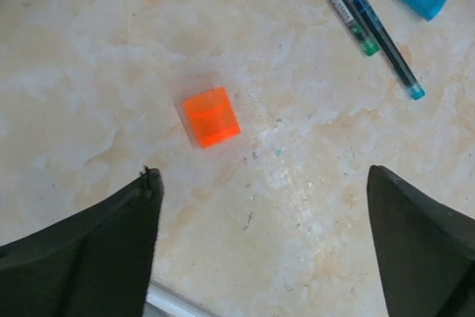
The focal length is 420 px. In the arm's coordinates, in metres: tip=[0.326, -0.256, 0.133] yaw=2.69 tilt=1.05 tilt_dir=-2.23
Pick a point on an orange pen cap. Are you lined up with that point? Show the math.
Orange pen cap: pixel (211, 117)
Where the gripper would land if lowered vertically: (204, 180)
Error right in the picture ≈ 0.000 m
Error up in the picture ≈ 0.036 m
Picture right, in the arm's axes = (cos(yaw), sin(yaw)) = (cos(2.69), sin(2.69)) = (-0.900, 0.436)
Picture up, in the arm's axes = (-sin(yaw), cos(yaw)) = (-0.436, -0.900)
Move = error right × picture right + error up × picture up = 0.000 × (-0.900, 0.436) + 0.036 × (-0.436, -0.900) = (-0.016, -0.032) m
New position = tip + move = (0.326, -0.256) + (-0.016, -0.032) = (0.310, -0.288) m
Length of the move = √((-0.016)² + (-0.032)²) = 0.036 m
Lined up (within 0.02 m)? 0.036 ≥ 0.02, so no
